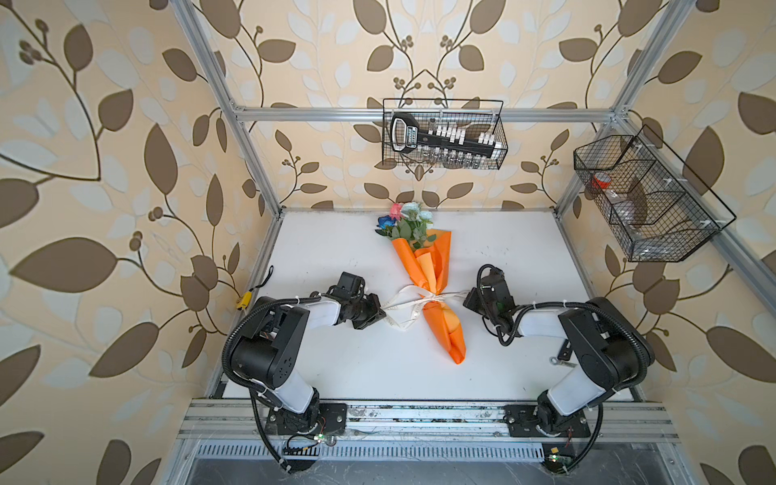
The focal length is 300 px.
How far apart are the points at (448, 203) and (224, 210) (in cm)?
81.8
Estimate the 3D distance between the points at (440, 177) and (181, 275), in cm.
87.7
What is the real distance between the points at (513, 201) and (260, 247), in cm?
104.2
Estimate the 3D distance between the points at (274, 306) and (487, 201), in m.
0.958
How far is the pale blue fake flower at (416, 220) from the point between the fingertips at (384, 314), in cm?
39.8
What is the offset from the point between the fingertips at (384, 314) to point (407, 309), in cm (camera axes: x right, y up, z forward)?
7.1, 1.7, -0.5
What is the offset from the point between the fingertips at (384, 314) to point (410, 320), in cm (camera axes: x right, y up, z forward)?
8.1, -1.6, -0.8
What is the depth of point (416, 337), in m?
0.916
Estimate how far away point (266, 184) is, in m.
1.154
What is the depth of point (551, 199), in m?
1.231
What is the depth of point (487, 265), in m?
0.825
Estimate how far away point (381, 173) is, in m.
1.130
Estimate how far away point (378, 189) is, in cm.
118.9
